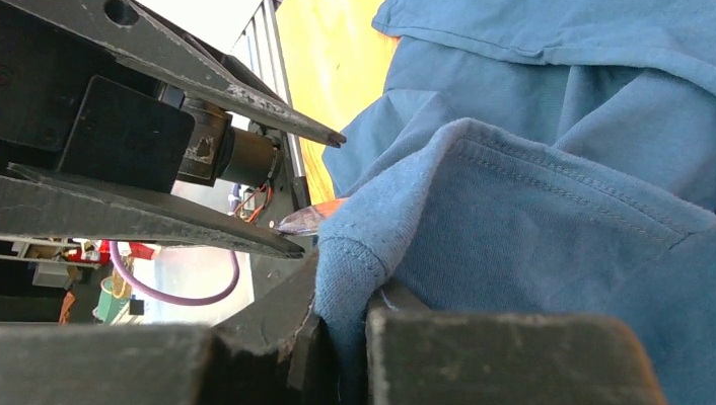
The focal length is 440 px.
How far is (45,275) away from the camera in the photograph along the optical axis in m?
4.360

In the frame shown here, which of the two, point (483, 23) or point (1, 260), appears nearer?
point (483, 23)

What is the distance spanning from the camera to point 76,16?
0.423 feet

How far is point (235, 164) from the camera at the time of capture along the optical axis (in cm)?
48.2

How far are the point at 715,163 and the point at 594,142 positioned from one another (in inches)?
1.89

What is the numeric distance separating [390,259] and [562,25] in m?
0.227

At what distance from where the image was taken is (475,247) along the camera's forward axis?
13.5cm

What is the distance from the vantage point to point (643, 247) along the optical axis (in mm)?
147

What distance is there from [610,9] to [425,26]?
15.0 centimetres

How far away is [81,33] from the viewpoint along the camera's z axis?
13.0cm

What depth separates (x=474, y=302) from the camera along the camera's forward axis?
0.441 feet

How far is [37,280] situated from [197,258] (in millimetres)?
4702

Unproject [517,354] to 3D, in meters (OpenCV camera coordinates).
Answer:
(0.012, 0.011, 0.033)

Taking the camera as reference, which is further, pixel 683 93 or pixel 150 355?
pixel 683 93

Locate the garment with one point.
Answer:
[571,157]

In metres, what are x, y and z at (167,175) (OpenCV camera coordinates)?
(-0.081, -0.012, 0.187)

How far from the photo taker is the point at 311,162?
473 millimetres

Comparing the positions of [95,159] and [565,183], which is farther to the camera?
[95,159]
